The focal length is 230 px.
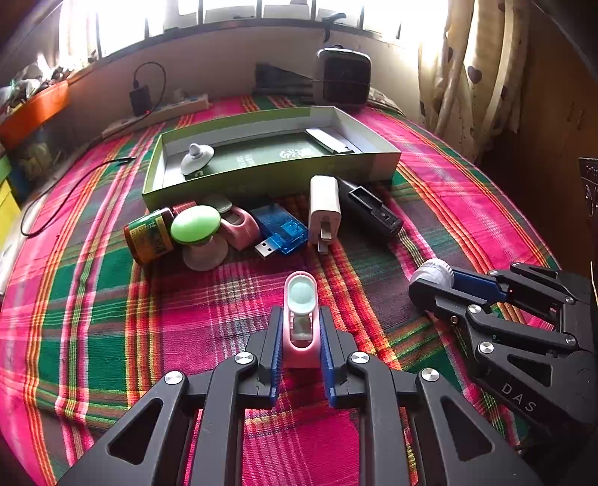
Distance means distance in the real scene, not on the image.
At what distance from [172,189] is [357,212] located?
0.14 metres

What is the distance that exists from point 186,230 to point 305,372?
4.15 inches

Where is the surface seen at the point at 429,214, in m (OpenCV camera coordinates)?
(0.127, -0.038, 0.195)

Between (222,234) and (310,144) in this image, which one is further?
(310,144)

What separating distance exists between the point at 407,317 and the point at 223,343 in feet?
0.37

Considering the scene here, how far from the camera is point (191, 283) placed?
0.452ft

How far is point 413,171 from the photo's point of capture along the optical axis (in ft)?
0.81

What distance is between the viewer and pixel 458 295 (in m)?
0.10

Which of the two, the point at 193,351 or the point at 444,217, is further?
the point at 444,217

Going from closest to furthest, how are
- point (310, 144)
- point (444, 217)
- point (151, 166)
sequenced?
point (151, 166), point (444, 217), point (310, 144)

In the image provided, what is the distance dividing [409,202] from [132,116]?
562 millimetres

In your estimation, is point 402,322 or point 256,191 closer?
point 402,322

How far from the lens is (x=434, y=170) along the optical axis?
25.8 centimetres

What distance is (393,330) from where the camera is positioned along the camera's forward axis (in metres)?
0.12

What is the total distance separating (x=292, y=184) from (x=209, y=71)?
0.48 meters

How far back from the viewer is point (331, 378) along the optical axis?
0.07 metres

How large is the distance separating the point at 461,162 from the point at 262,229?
0.36 metres

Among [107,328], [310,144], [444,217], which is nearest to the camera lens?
[107,328]

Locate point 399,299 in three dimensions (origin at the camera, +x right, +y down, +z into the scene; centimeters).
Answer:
(6.6, 2.9, 13.8)

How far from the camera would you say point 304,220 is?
0.586 feet

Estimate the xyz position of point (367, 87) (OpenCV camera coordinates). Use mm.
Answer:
(139, -333, 356)

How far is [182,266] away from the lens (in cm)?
14.6

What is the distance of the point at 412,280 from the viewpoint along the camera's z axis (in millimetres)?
132
